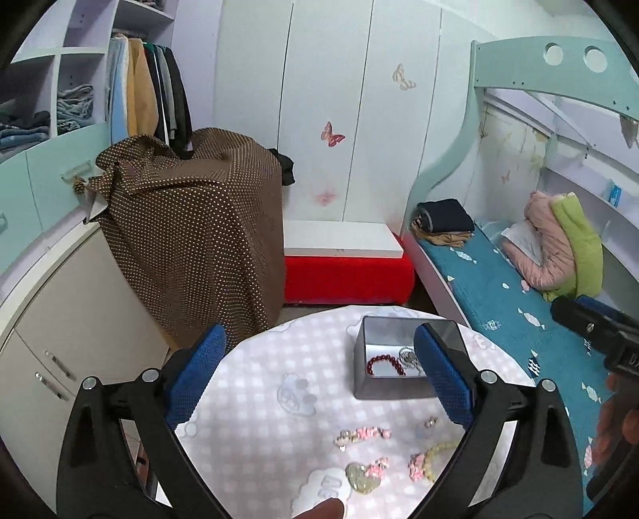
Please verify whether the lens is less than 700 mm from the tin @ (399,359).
Yes.
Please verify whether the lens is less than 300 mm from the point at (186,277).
No.
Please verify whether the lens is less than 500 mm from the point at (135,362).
No.
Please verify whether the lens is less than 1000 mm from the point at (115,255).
Yes.
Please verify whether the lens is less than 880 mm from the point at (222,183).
Yes.
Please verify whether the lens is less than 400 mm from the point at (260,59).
No.
